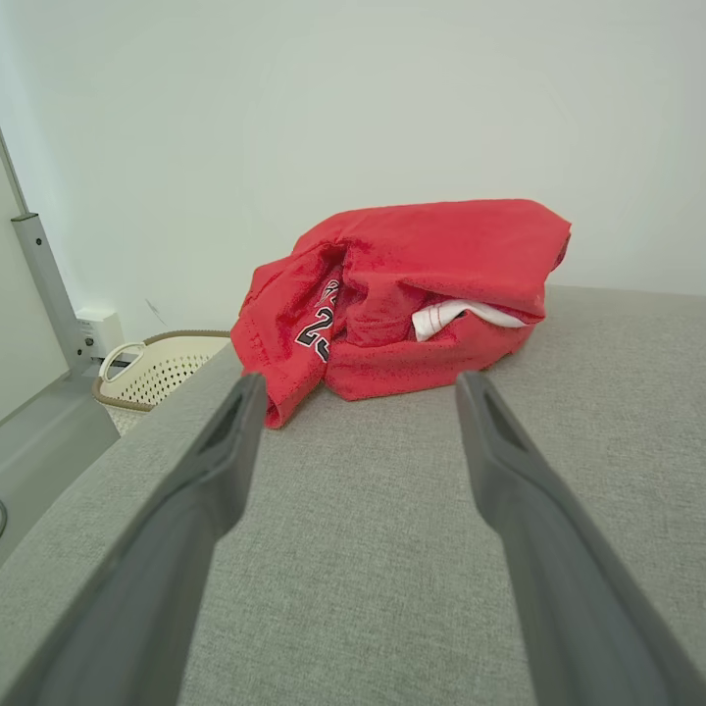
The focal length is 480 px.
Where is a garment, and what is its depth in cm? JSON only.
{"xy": [416, 293], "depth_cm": 29.0}
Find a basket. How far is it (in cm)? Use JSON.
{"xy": [159, 368], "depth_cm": 84.9}
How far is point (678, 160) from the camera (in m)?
0.537
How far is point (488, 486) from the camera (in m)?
0.083
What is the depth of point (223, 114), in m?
0.681
